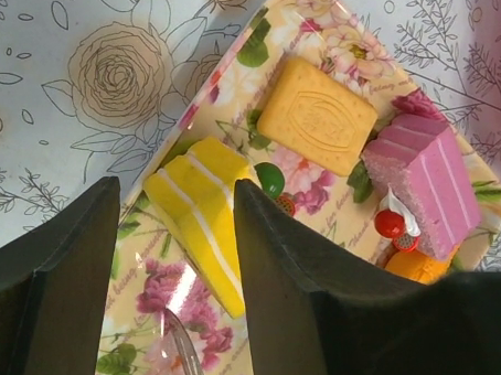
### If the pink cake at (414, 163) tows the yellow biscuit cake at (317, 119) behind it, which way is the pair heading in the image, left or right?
Right

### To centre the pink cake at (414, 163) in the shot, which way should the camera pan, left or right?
Right

